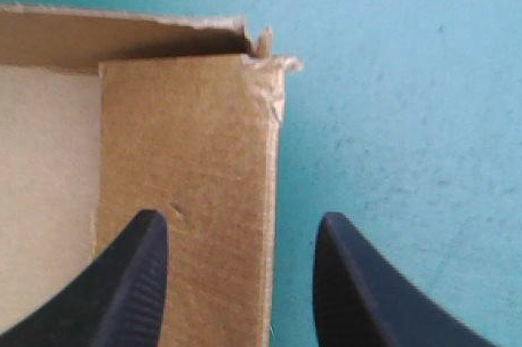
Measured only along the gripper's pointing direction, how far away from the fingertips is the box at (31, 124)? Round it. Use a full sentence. The box at (31, 124) lies ahead of the gripper tips, along the gripper axis, by 15 cm.
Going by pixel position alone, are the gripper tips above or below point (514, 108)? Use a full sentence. In the photo, the gripper tips are below point (514, 108).
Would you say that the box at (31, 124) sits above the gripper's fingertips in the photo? Yes.
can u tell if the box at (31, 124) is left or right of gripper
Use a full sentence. The box at (31, 124) is positioned to the gripper's left.
